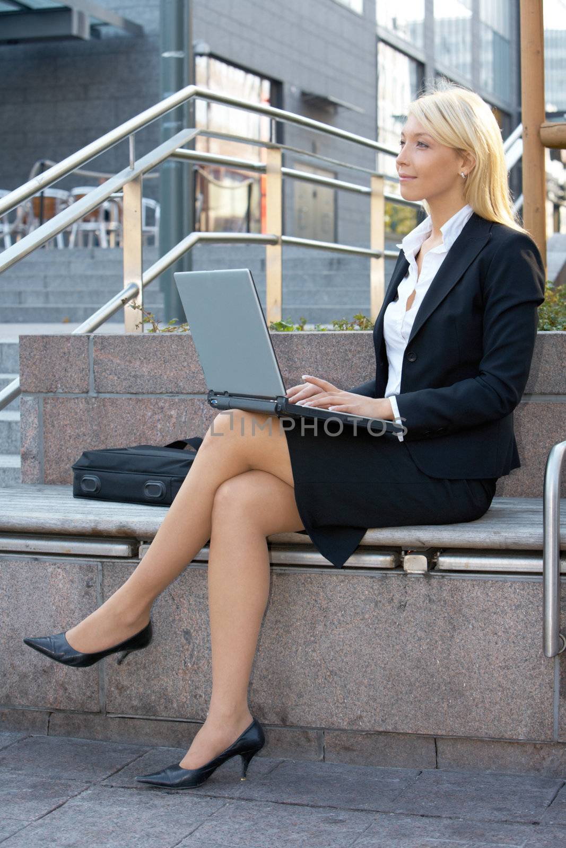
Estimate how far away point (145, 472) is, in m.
6.574
